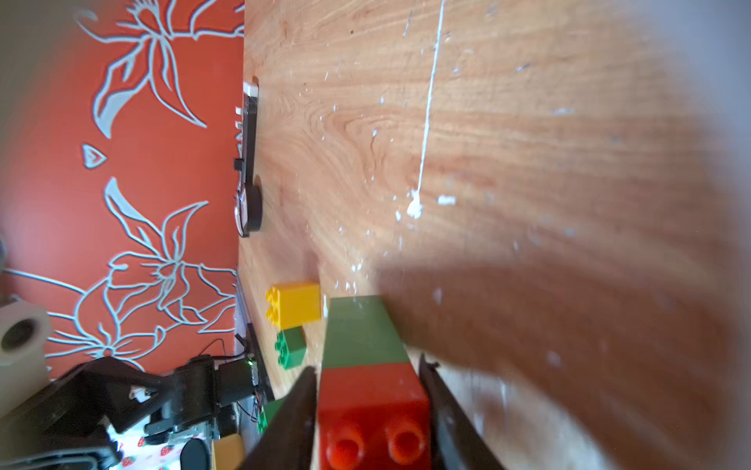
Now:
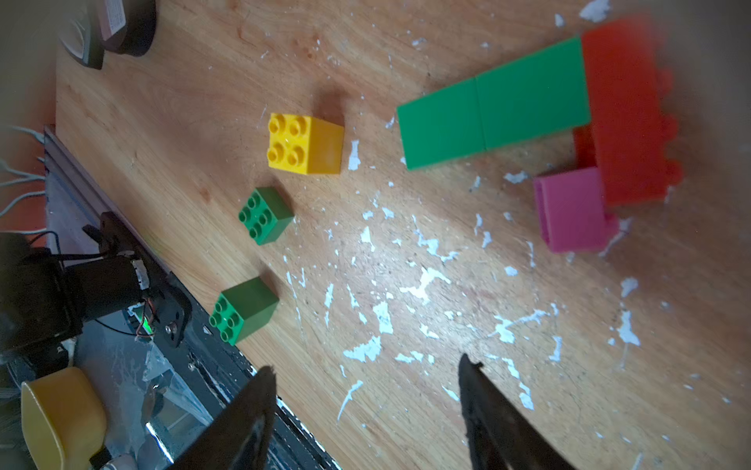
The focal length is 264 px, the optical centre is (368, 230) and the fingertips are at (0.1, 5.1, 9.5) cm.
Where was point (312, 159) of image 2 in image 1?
[285, 317]
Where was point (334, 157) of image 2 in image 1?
[315, 307]
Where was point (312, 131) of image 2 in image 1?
[281, 300]
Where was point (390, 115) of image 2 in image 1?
[335, 280]
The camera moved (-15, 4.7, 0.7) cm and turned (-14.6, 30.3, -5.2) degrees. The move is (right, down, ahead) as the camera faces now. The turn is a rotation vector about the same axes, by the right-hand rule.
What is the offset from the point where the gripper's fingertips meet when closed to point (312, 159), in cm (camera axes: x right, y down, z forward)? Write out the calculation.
Same point in image 1: (285, 317)
Lens distortion: small
With the camera's turn undone = (285, 317) rotated by (14.6, -30.3, 5.2) degrees = (82, 247)
Parallax in x = 82 - 312 = -230 px
Pixels from centre = 82 - 368 = -286 px
Depth = (focal length * move right - pixels from centre * move ahead) / parallax = (264 * (-15) - (-286) * 0.7) / (-230) = (-3960 - (-200.2)) / (-230) = -3759.8 / (-230) = 16.3 cm
Right of the camera ~ -3.4 cm
Down from the camera ~ -4.1 cm
Offset = (right, down, depth) - fingertips = (-3.4, -4.1, 16.3) - (0.1, 5.1, 9.5) = (-3.5, -9.2, 6.8) cm
Is that point where the fingertips would close? no
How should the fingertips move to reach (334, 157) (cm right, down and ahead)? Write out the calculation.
Same point in image 1: (315, 307)
Lens distortion: small
With the camera's turn undone = (315, 307) rotated by (14.6, -30.3, 5.2) degrees = (134, 235)
Parallax in x = 134 - 334 = -200 px
Pixels from centre = 134 - 368 = -234 px
Depth = (focal length * move right - pixels from centre * move ahead) / parallax = (264 * (-15) - (-234) * 0.7) / (-200) = (-3960 - (-163.8)) / (-200) = -3796.2 / (-200) = 19.0 cm
Right of the camera ~ -2.5 cm
Down from the camera ~ -4.9 cm
Offset = (right, down, depth) - fingertips = (-2.5, -4.9, 19.0) - (0.1, 5.1, 9.5) = (-2.6, -10.0, 9.5) cm
Is that point where the fingertips would close? no
